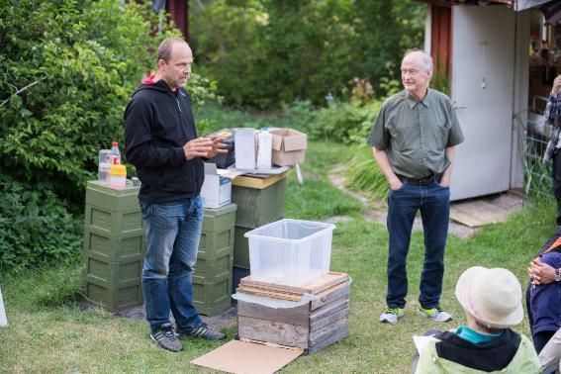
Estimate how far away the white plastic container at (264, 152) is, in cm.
646.5
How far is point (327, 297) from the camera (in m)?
5.633
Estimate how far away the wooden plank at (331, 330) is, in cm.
562.3
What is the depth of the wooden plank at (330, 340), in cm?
568.0
